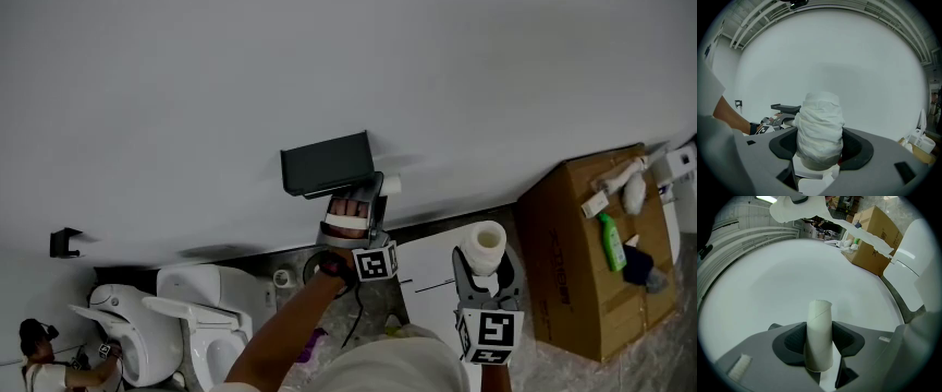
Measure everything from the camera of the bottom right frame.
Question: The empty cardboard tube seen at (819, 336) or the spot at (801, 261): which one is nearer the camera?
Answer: the empty cardboard tube seen at (819, 336)

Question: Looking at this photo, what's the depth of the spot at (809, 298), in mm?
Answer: about 222 mm

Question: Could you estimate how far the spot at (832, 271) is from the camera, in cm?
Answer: about 38.9 cm

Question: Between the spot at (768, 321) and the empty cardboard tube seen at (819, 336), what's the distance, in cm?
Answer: about 17.8 cm

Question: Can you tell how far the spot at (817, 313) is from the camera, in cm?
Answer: about 8.8 cm

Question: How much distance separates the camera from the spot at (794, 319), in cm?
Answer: about 16.3 cm

